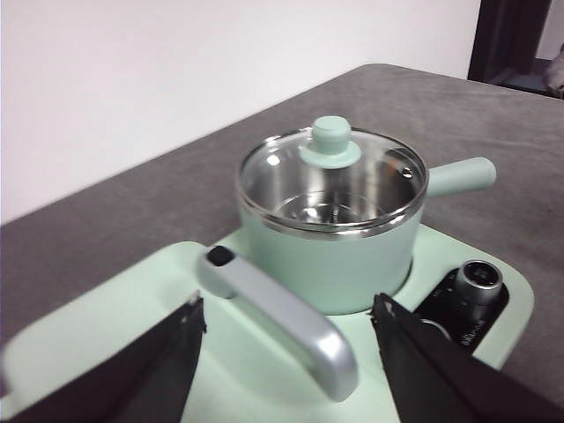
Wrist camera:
Q1. From what you can see on screen, is the chrome handle at column 278, row 318 up or down from the small steamer at column 328, row 251?
A1. down

Q2. Assuming the gripper does not move, does the small steamer at column 328, row 251 need to slide leftward to line up with it?
A2. yep

